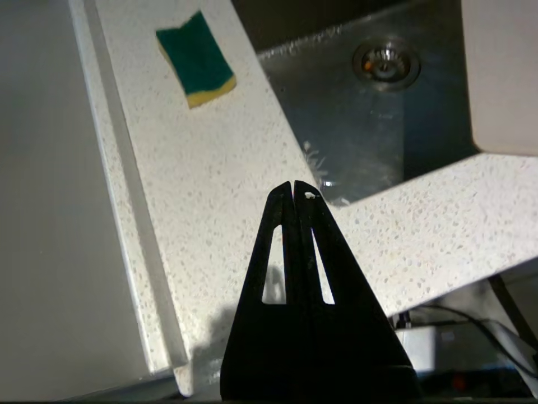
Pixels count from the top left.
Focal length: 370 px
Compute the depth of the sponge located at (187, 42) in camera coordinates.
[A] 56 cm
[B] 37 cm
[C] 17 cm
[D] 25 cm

[B]

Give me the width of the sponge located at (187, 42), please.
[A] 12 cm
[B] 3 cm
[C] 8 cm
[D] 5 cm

[D]

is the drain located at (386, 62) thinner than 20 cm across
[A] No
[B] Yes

[B]

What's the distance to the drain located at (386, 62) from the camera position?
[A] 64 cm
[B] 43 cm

[A]

